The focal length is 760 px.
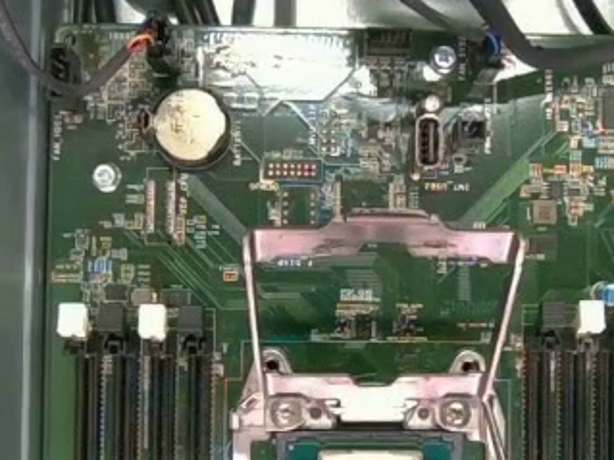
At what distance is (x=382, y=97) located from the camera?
0.727 ft

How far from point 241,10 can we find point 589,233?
4.87 inches

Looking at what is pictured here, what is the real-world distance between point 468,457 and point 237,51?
13.3 cm

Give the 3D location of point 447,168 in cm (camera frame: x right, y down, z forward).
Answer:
(4.0, -1.7, 21.9)

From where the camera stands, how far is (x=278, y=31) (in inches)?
8.84

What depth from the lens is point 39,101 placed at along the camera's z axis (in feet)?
0.72

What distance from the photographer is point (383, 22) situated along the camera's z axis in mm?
237

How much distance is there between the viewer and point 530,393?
20.8cm

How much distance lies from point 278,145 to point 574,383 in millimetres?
108

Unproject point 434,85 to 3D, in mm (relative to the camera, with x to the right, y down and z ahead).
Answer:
(37, -41, 222)

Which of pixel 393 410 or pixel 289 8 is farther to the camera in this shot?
pixel 289 8

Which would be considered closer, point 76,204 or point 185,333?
point 185,333

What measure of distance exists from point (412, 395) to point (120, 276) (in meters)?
0.09

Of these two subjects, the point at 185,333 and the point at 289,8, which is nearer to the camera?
the point at 185,333

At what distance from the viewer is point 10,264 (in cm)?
20.3

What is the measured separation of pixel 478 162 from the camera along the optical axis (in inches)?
8.61

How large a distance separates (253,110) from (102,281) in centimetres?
6.4

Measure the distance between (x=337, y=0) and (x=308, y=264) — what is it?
0.275 ft

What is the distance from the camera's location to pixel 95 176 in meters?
0.22

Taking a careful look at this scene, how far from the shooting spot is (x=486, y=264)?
214 mm

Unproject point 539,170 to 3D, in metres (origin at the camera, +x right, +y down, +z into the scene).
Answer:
(0.067, -0.017, 0.218)
